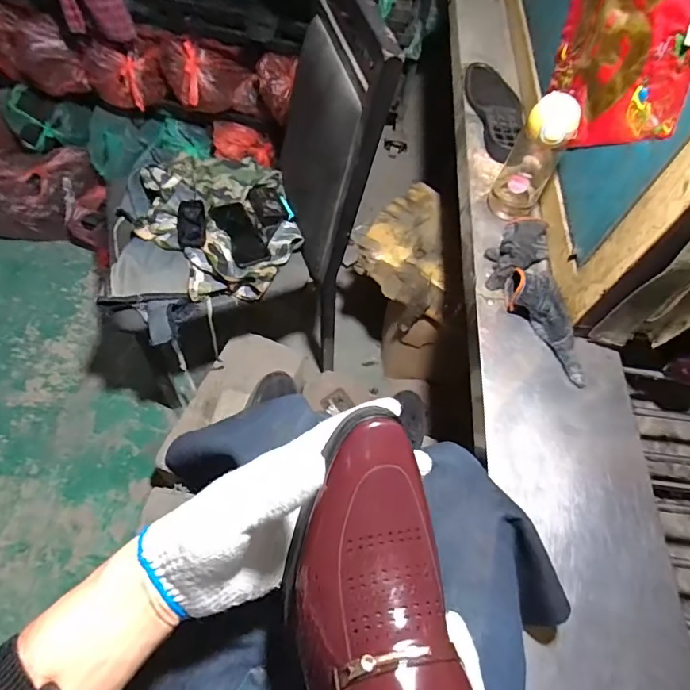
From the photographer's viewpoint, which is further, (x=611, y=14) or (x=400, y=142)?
(x=400, y=142)

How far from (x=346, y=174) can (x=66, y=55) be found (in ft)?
3.812

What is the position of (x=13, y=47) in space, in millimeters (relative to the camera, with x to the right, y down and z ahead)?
(-1000, -895, 1414)

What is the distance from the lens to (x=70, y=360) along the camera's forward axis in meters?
1.355

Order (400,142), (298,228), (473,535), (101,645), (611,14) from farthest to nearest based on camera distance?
(400,142)
(298,228)
(611,14)
(473,535)
(101,645)

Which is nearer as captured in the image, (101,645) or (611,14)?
(101,645)

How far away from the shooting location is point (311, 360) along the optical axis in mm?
1457

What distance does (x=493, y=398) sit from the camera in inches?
24.92

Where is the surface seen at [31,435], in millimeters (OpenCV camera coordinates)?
(-829, 238, 1240)

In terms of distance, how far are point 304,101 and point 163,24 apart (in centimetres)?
91.4

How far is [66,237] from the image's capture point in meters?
1.561

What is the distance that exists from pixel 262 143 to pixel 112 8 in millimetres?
490

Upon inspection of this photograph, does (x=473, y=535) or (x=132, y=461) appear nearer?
(x=473, y=535)

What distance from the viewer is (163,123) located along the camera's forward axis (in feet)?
5.122

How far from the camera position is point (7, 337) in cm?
133.6

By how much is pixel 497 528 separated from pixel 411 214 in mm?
912

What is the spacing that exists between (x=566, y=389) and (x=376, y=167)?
1619 mm

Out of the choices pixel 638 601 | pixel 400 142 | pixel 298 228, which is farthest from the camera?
pixel 400 142

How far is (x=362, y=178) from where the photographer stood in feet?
2.692

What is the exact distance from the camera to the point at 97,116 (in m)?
1.532

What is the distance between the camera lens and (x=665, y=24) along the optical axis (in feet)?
1.750

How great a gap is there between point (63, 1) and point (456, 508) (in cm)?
145.8

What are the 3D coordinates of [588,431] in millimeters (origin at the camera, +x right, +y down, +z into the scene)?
(322, 113, 619)
